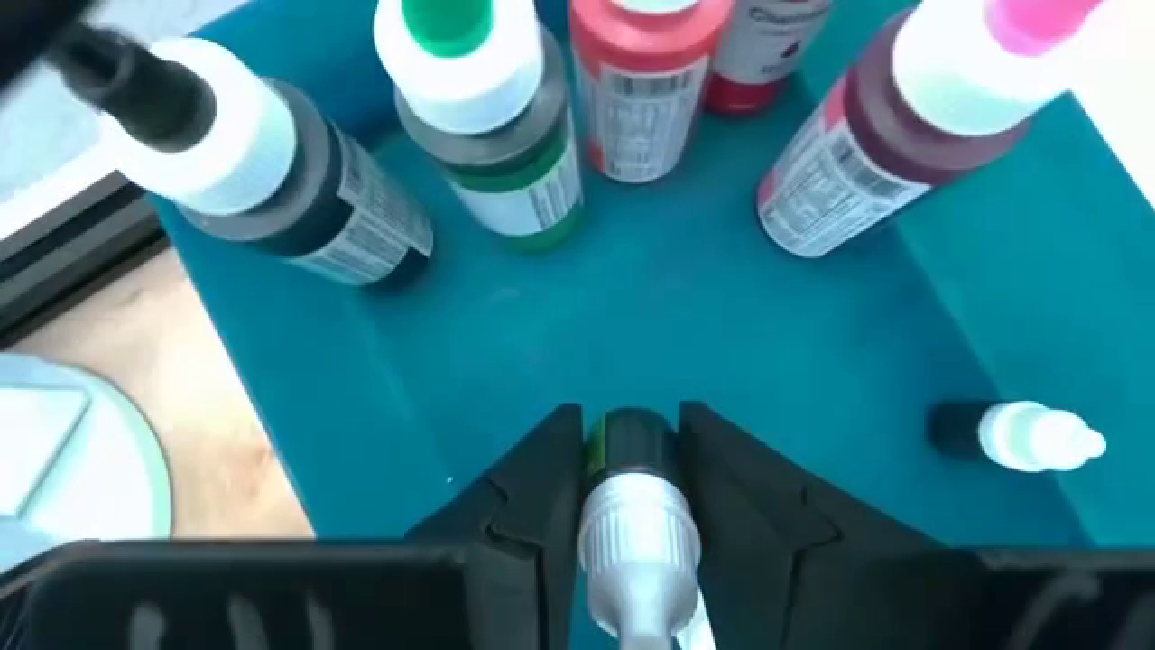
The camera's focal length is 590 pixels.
Question: Looking at the tiny white bottle @ column 1029, row 436 and the small bottle @ column 219, row 138, which would measure shorter in length if you took a ruler to it?
Answer: tiny white bottle

Question: Someone wants to drag the tiny white bottle @ column 1029, row 436 to the small bottle @ column 219, row 138. Do they drag it right or left in the picture?
Answer: left

Question: Depth from the camera, the tiny white bottle @ column 1029, row 436 as reference: is the small bottle @ column 219, row 138 farther or closer?
Answer: closer

Question: In image coordinates, must the tiny white bottle @ column 1029, row 436 move up or down to reach the small bottle @ column 219, row 138?
Answer: up

